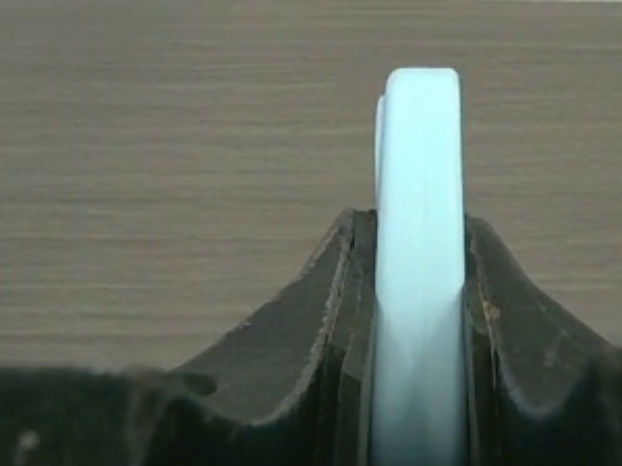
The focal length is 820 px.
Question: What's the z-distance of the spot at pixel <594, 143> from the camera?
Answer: About 43.4cm.

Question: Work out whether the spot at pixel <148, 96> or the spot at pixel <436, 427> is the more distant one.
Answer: The spot at pixel <148, 96>.

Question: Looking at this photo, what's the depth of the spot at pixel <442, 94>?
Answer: About 12.5cm.

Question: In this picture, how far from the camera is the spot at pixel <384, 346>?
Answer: About 10.4cm.

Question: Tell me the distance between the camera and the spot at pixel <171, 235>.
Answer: About 43.4cm.

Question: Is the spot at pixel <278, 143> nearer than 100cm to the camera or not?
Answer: Yes.

